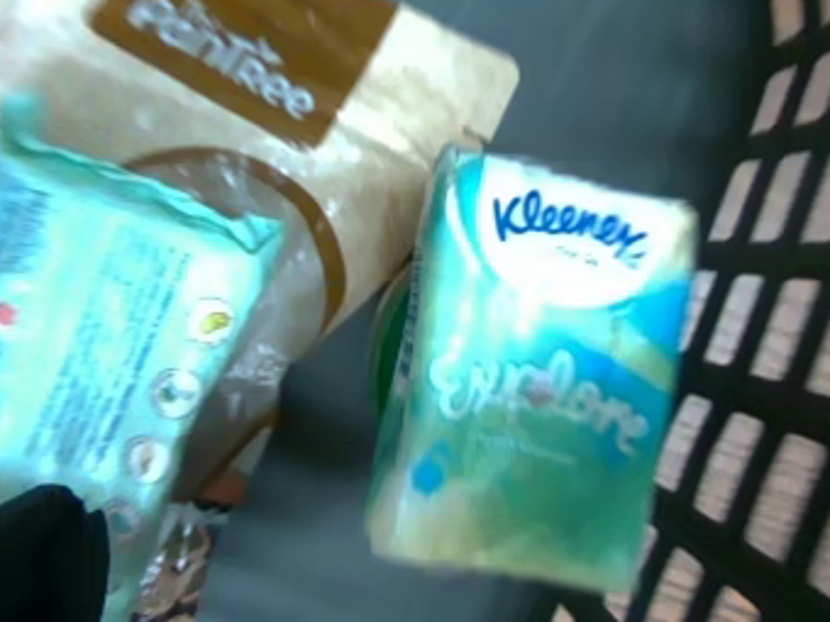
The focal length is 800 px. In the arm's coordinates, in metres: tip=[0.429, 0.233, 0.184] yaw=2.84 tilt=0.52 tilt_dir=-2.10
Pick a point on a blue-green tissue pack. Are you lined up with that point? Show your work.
Blue-green tissue pack: at (528, 411)
Spot straight below the gripper: (431, 451)
Offset right in the picture: about 0.018 m
Offset up in the picture: about 0.008 m
Picture right, in the arm's axes = (cos(yaw), sin(yaw)) = (cos(2.84), sin(2.84)) = (-0.955, 0.297)
Picture up, in the arm's axes = (-sin(yaw), cos(yaw)) = (-0.297, -0.955)
Move = offset right * picture right + offset up * picture up = 0.018 * (-0.955, 0.297) + 0.008 * (-0.297, -0.955) = (-0.020, -0.002) m
Goal = tip + move = (0.429, 0.233) + (-0.020, -0.002) = (0.409, 0.231) m
Length of the move = sqrt((-0.020)^2 + (-0.002)^2) = 0.02010 m
Lined up (within 0.02 m)? 0.02010 >= 0.02, so no
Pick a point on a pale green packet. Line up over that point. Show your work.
Pale green packet: at (93, 284)
Spot straight below the gripper: (431, 451)
Offset right in the picture: about -0.074 m
Offset up in the picture: about 0.030 m
Picture right, in the arm's axes = (cos(yaw), sin(yaw)) = (cos(2.84), sin(2.84)) = (-0.955, 0.297)
Picture up, in the arm's axes = (-sin(yaw), cos(yaw)) = (-0.297, -0.955)
Move = offset right * picture right + offset up * picture up = -0.074 * (-0.955, 0.297) + 0.030 * (-0.297, -0.955) = (0.062, -0.051) m
Goal = tip + move = (0.429, 0.233) + (0.062, -0.051) = (0.491, 0.182) m
Length of the move = sqrt(0.062^2 + (-0.051)^2) = 0.080 m
Lined up before the move (within 0.02 m)? 0.080 >= 0.02, so no
